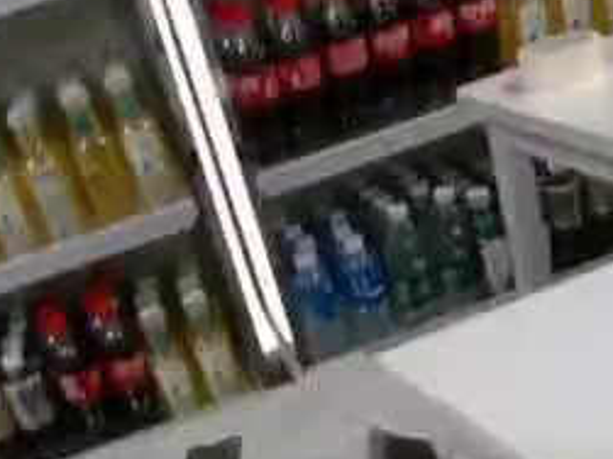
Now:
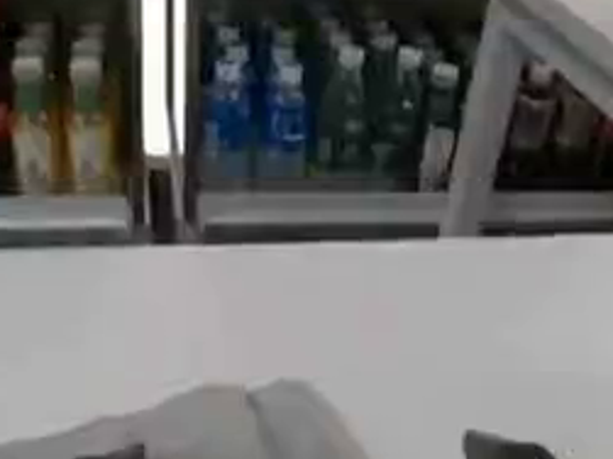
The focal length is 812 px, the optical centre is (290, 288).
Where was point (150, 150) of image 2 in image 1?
[266, 346]
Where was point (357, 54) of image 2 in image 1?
[401, 208]
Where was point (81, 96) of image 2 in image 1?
[198, 322]
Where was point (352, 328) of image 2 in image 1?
[454, 378]
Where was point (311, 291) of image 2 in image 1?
[421, 368]
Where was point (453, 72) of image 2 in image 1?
[484, 191]
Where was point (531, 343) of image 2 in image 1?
[568, 347]
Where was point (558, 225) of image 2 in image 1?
out of view
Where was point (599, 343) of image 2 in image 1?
out of view
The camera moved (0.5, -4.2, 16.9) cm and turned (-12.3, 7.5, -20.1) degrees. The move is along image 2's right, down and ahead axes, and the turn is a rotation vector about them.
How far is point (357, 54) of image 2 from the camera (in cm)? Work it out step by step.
In image 1: (401, 208)
Lens distortion: small
With the camera's turn undone = (401, 208) rotated by (12.3, -7.5, 20.1) degrees = (350, 57)
Disparity in x = 350 - 357 = -7 px, too small to triangulate
Depth ≈ 107.4 cm
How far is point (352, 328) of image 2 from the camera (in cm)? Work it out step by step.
In image 1: (454, 378)
Lens distortion: small
With the camera's turn undone = (454, 378) rotated by (12.3, -7.5, 20.1) degrees = (337, 238)
Disparity in y = 238 - 328 = -90 px
Pixels from centre = 238 - 288 = -50 px
Depth = (focal length · move down - pixels from centre · move ahead) / disparity = (812 · (-4.2) - (-50) · 16.9) / (-90) = (-3410.4 - (-845)) / (-90) = -2565.4 / (-90) = 28.5 cm
